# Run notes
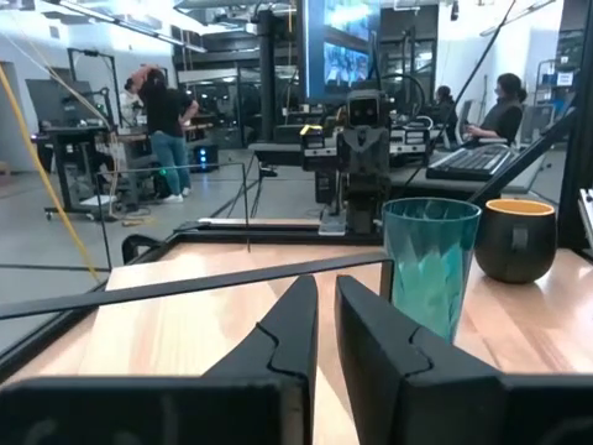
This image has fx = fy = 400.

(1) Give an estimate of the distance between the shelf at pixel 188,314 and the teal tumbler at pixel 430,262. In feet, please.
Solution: around 0.8ft
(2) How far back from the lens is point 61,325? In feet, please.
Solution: around 1.5ft
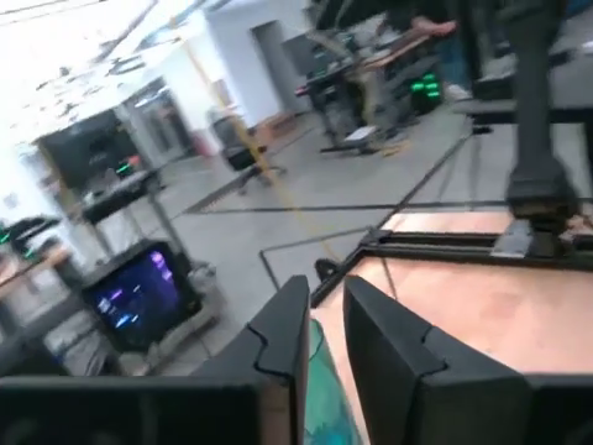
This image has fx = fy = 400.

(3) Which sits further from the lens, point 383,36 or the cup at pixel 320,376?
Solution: point 383,36
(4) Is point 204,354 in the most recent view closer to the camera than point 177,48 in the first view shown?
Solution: yes
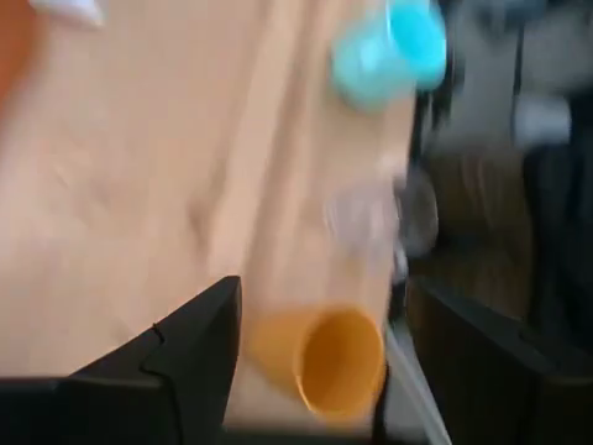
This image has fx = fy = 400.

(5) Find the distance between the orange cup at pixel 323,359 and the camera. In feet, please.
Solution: around 1.1ft
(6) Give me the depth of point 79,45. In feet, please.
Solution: around 1.0ft
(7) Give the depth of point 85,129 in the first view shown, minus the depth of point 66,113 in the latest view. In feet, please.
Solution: 12.9ft
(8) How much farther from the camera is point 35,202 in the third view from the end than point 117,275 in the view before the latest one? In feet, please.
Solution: 8.7ft
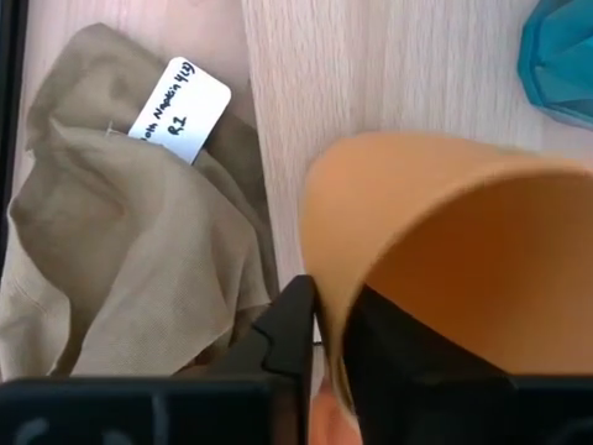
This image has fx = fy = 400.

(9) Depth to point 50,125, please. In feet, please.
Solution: around 0.7ft
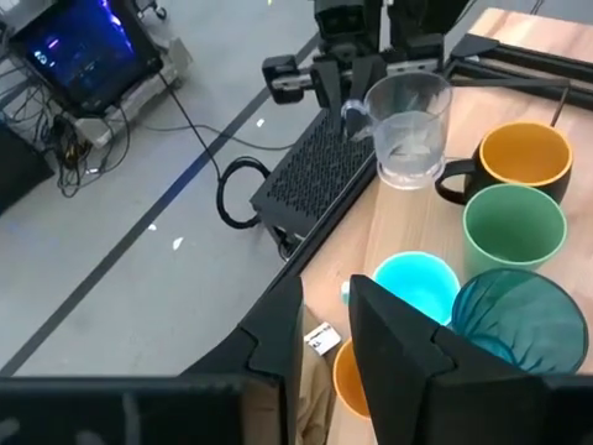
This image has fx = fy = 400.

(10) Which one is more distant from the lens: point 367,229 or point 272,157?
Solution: point 272,157
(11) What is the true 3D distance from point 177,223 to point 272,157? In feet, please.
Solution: around 1.8ft
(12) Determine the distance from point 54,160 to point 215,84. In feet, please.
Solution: around 3.4ft
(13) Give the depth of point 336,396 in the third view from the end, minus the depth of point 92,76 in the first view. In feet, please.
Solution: -15.1ft
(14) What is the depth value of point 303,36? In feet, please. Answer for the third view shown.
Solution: around 1.4ft
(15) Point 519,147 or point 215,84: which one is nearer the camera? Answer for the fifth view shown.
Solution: point 519,147
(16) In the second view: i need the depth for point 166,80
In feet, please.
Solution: around 17.4ft
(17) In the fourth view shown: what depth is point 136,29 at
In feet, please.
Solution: around 0.6ft
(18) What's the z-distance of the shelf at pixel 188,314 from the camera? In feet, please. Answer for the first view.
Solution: around 1.4ft
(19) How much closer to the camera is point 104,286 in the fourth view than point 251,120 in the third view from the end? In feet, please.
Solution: 0.6ft
